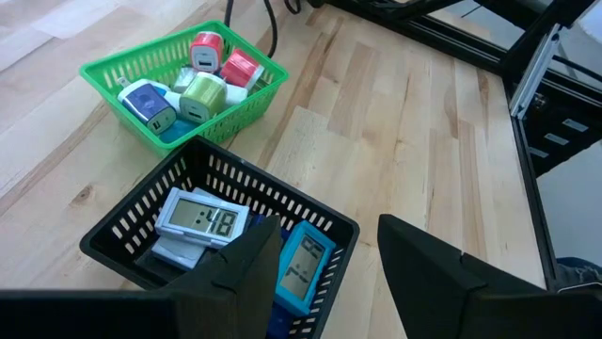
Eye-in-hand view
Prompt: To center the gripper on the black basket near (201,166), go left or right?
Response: left

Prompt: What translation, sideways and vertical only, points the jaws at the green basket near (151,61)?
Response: left 16.1 centimeters / up 5.6 centimeters

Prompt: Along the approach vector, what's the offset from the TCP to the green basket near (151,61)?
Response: 22.1 centimeters

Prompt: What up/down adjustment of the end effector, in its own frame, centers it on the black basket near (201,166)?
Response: down 2.8 centimeters

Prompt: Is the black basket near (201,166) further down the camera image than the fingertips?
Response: no

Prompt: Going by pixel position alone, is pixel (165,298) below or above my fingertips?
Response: below

